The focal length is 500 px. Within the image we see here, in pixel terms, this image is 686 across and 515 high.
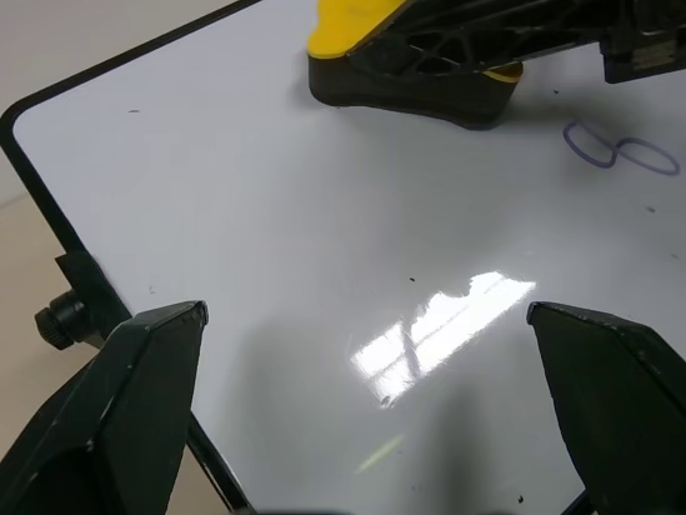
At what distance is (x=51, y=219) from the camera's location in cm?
15.0

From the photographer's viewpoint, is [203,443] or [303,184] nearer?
[203,443]

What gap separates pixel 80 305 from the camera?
133mm

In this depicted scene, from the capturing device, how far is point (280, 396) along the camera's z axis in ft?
0.430

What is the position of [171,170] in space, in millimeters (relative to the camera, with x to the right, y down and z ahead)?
(-56, -28, 160)

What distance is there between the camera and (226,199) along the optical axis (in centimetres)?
15.9

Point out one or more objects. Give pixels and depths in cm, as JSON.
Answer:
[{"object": "blue squiggle", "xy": [620, 149], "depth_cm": 17.8}]

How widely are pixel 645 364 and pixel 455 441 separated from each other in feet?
0.224

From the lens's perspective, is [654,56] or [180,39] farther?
[180,39]

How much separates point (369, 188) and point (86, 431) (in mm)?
124

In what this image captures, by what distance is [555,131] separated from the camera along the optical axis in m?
0.179

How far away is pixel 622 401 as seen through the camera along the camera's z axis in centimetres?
7.4

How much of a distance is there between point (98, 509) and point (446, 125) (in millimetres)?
157

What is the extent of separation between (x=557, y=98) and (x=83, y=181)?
0.549 feet

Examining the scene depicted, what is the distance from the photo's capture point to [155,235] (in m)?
0.150

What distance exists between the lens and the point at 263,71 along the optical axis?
179mm

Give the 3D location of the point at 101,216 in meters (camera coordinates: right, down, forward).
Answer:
(-0.075, -0.013, 0.151)

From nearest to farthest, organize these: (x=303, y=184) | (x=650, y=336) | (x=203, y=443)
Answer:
(x=650, y=336), (x=203, y=443), (x=303, y=184)
